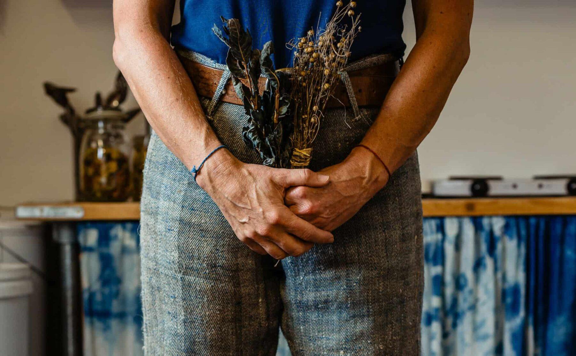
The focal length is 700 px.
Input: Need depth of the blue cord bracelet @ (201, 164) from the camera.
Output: about 34.0 inches
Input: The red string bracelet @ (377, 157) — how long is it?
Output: about 2.2 inches
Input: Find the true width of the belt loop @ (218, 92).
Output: about 0.5 inches
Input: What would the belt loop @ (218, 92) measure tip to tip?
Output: about 2.7 inches
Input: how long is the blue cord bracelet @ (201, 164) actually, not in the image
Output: about 2.2 inches
